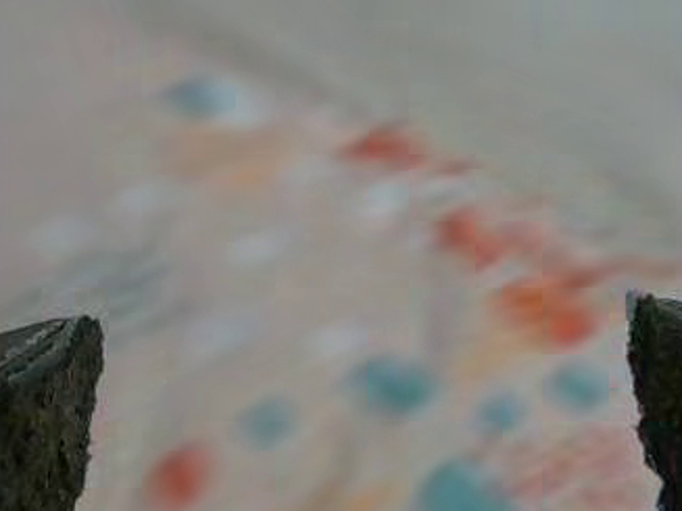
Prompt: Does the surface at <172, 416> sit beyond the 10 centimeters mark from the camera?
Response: Yes

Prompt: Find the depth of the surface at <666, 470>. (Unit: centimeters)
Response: It's about 9.9 centimeters away.

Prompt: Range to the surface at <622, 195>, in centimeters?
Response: Looks like 53.1 centimeters.

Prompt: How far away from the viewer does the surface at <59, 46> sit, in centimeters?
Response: That's 43.4 centimeters.

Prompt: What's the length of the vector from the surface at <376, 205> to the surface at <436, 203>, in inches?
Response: Approximately 1.1 inches.

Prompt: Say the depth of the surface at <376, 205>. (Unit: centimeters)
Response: Around 35.9 centimeters.

